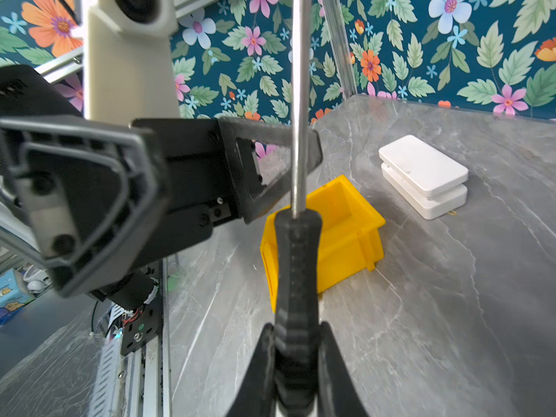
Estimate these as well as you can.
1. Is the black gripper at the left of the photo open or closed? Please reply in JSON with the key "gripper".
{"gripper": "open"}
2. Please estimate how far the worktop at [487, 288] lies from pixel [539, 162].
That's roughly 226 mm.
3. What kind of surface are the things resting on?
A grey marble-look surface
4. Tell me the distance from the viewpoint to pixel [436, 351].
239 mm, roughly.
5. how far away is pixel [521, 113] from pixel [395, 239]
Best guess: 361 mm.
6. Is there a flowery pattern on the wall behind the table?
Yes, the wall has a colourful floral pattern.
